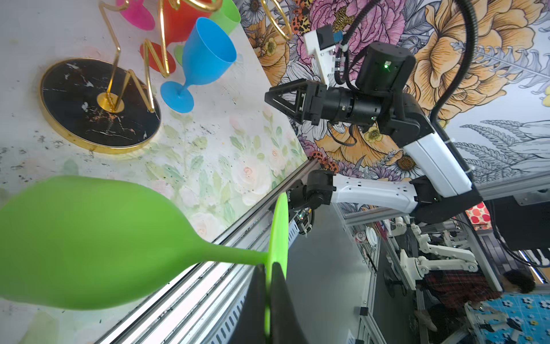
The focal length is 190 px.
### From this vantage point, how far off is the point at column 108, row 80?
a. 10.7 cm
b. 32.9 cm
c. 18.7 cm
b

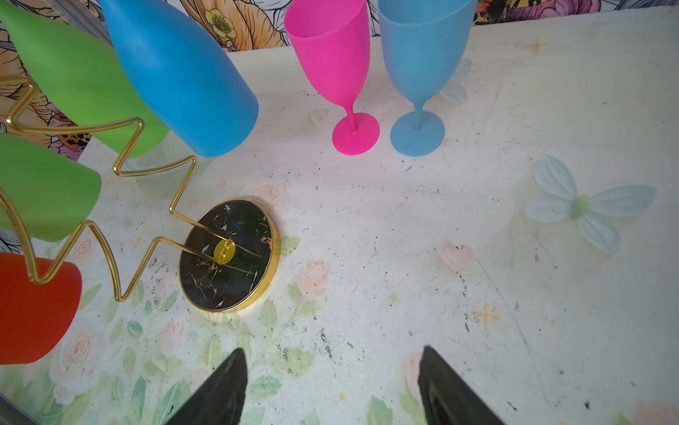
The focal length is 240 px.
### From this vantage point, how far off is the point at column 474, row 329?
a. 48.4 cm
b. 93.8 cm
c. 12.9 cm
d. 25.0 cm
d

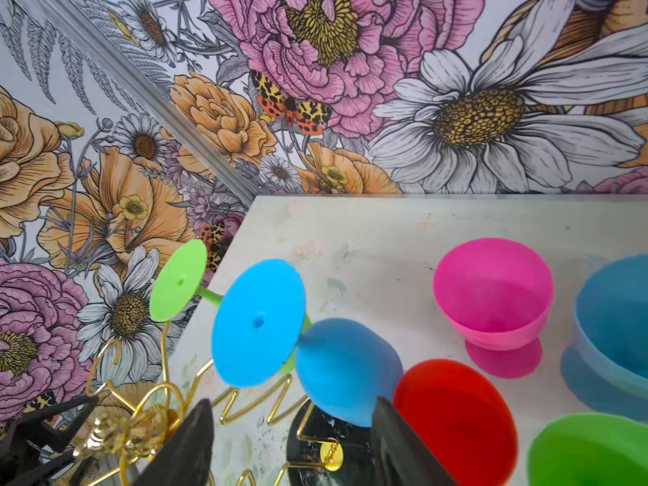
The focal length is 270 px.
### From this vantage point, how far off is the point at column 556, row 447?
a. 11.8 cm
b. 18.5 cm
b

